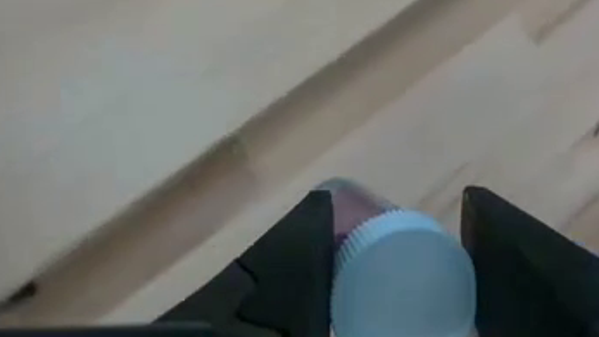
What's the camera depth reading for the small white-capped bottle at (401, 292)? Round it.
The small white-capped bottle at (401, 292) sits about 9cm away.

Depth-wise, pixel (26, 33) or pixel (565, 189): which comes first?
Pixel (26, 33), by the look of it.

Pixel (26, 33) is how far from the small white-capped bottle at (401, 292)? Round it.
roughly 17cm

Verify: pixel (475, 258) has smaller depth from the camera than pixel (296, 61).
yes

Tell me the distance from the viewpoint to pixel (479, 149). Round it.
Roughly 27cm.

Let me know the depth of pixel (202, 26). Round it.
Estimated at 21cm.

